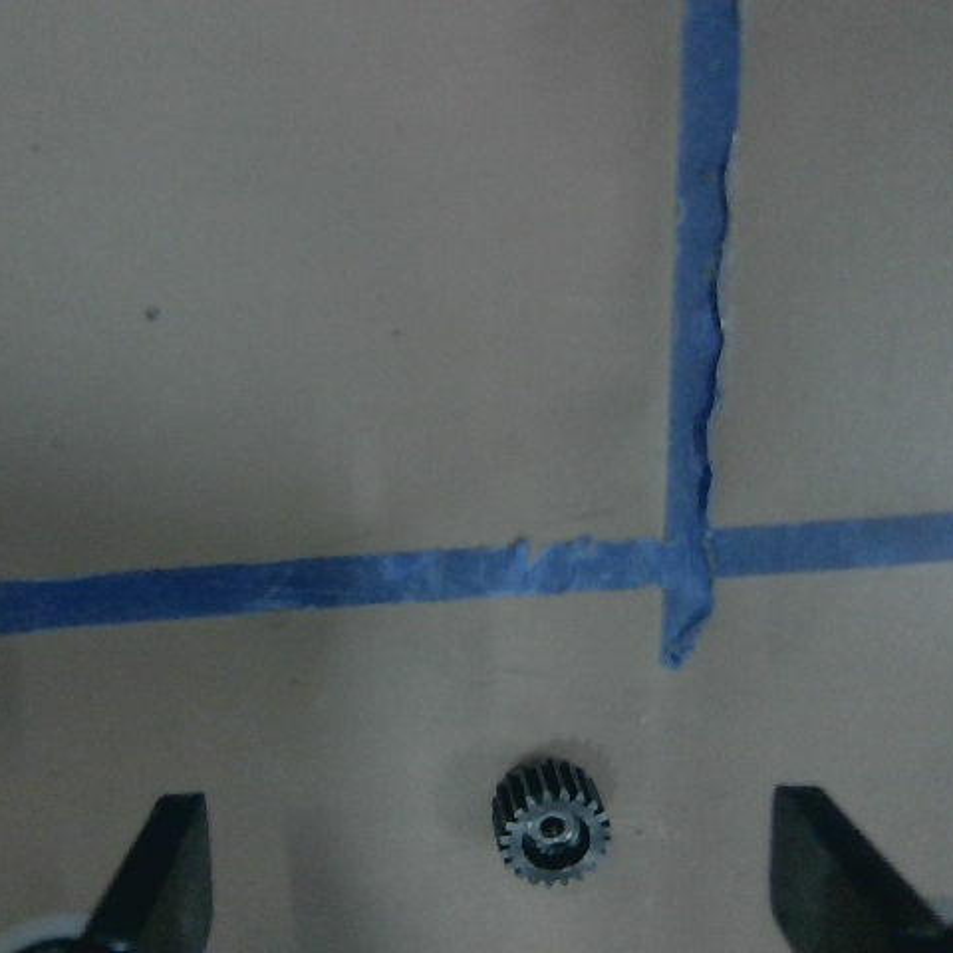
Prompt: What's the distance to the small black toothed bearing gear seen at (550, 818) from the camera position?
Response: 17.9 cm.

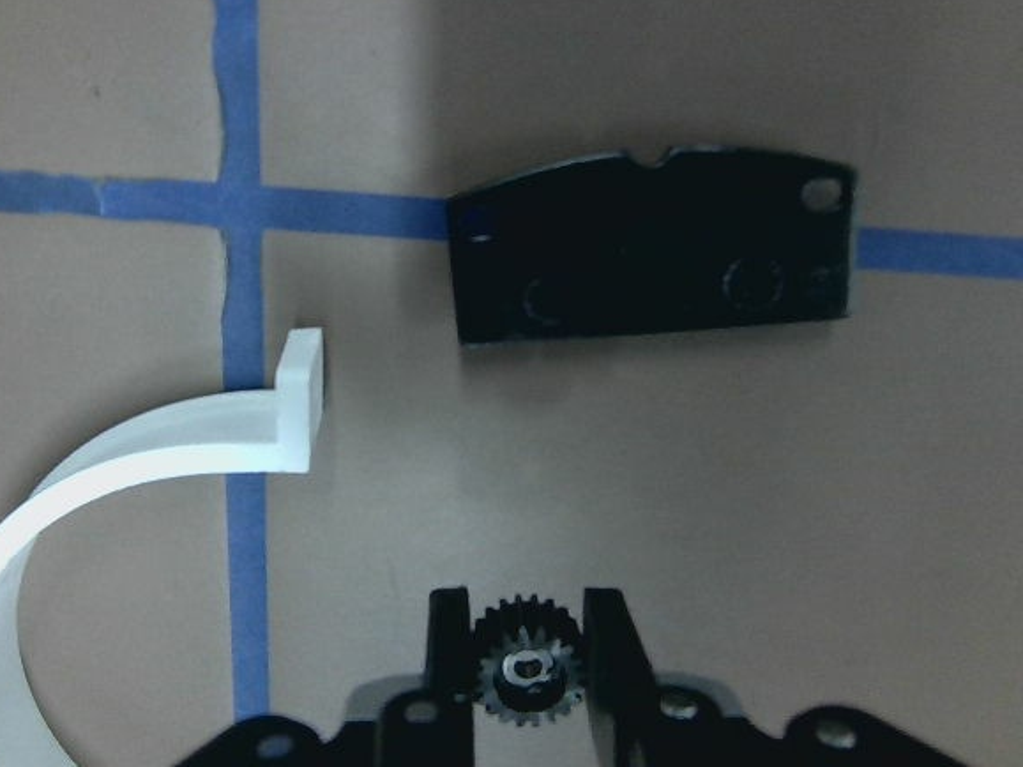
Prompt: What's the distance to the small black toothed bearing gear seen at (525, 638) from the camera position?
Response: 14.8 cm.

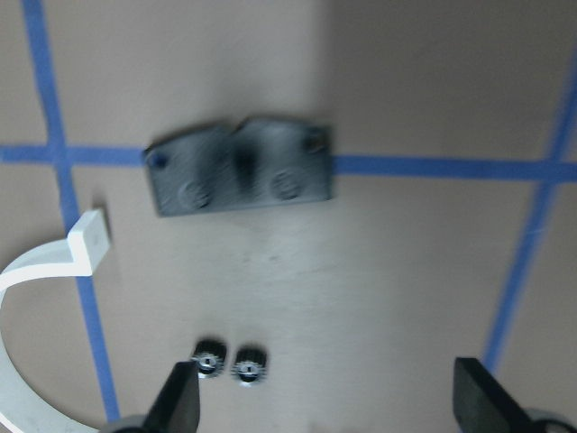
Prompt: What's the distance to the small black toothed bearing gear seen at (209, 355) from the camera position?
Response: 25.1 cm.

